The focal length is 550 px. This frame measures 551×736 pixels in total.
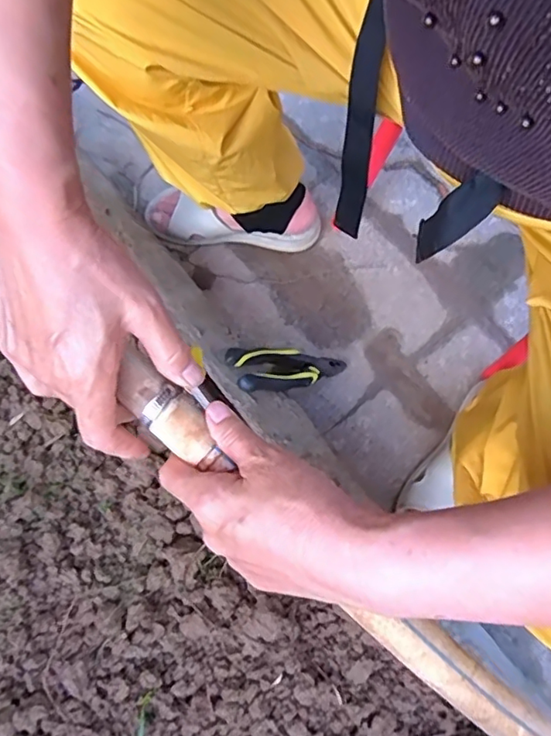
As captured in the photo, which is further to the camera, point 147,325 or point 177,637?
point 177,637

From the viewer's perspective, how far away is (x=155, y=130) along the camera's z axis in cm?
51.6

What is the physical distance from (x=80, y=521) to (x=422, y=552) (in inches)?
16.47

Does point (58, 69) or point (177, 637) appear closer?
point (58, 69)

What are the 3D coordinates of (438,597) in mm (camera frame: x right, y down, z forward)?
(71, 100, 241)

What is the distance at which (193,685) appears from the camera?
1.713 ft

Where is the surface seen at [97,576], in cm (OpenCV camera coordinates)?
(-17.3, 20.3, 54.0)

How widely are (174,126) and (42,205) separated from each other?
0.922ft

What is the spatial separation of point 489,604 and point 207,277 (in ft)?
2.099

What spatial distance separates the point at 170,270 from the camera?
0.689 meters

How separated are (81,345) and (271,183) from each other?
0.386 metres

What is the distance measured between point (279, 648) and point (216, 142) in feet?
1.591

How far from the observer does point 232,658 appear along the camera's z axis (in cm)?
52.9

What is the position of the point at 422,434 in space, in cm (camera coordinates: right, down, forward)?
(19.5, 8.7, 73.2)

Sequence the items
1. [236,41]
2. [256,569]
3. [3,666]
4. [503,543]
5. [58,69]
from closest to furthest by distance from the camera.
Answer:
[503,543] < [58,69] < [256,569] < [236,41] < [3,666]

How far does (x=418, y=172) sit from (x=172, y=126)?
1.564 ft

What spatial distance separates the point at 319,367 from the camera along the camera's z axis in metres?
0.705

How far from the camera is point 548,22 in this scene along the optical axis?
0.173 meters

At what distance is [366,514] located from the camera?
259 mm

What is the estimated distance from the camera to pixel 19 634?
51.9cm

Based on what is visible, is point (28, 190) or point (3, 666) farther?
point (3, 666)

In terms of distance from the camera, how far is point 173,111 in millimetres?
526

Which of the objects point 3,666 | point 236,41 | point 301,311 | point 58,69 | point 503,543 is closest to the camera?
point 503,543
